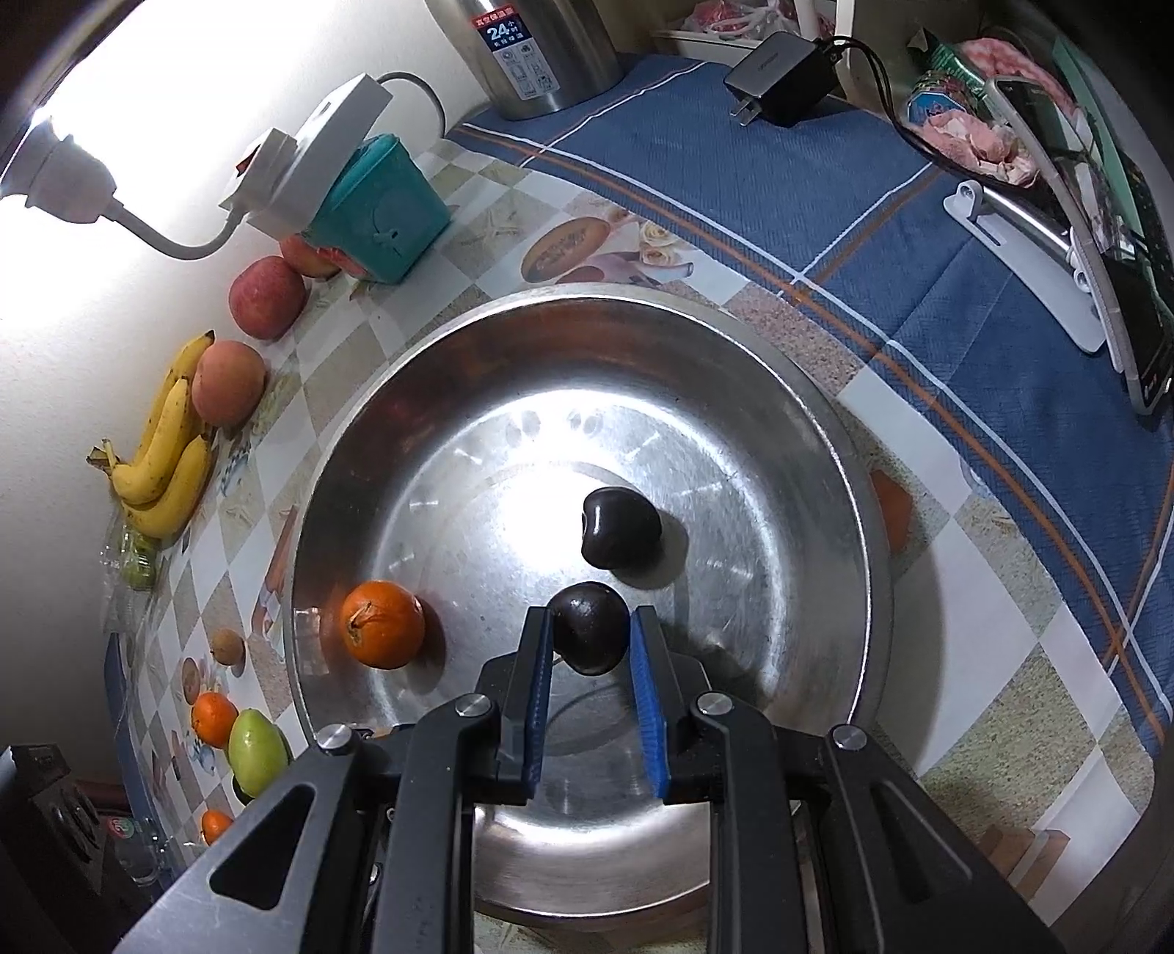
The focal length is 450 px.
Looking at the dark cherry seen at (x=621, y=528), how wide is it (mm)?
I'd say 25mm.
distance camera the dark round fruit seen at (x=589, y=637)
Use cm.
That's 12.1cm.
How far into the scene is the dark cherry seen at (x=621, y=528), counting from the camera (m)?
The dark cherry seen at (x=621, y=528) sits about 0.139m away.
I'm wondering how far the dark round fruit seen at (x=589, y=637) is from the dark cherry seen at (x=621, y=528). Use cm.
3.6cm or so.
